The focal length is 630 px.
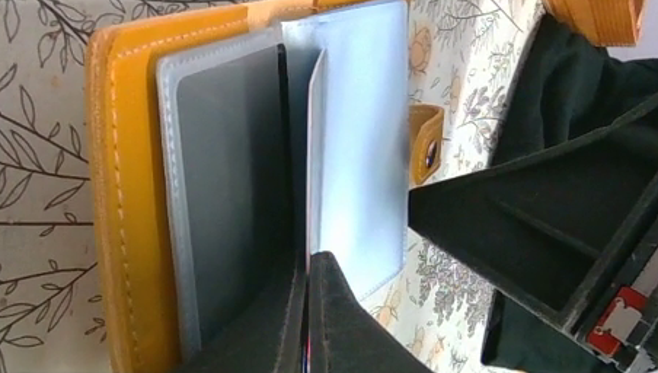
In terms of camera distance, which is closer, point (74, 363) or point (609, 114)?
point (74, 363)

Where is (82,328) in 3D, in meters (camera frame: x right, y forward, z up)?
(-0.050, 0.125, -0.029)

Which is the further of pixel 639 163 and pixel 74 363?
pixel 639 163

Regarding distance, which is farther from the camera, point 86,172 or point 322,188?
point 322,188

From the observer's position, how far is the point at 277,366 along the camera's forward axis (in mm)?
81

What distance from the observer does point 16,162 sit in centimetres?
10.7

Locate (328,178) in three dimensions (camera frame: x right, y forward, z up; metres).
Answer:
(0.000, 0.173, 0.002)

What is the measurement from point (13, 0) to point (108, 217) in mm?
40

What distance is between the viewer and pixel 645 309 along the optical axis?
6.55 inches

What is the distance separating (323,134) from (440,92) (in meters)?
0.115

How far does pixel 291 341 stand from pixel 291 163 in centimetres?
6.6

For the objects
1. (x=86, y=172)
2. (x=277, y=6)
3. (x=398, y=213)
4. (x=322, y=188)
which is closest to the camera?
(x=86, y=172)

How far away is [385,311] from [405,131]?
81mm

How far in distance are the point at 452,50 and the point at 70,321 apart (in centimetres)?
20.0

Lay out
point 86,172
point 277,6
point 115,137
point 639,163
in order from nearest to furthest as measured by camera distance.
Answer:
1. point 115,137
2. point 86,172
3. point 277,6
4. point 639,163

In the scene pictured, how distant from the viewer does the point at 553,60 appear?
14.45 inches

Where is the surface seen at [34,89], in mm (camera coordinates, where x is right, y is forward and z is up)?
(-51, 107, 17)

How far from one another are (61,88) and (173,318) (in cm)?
4.6

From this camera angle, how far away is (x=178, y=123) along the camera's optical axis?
4.28 inches

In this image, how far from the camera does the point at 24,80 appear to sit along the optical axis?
106 mm

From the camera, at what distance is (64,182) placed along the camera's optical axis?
4.56 inches

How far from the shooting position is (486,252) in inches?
8.19

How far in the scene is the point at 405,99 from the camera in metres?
0.208
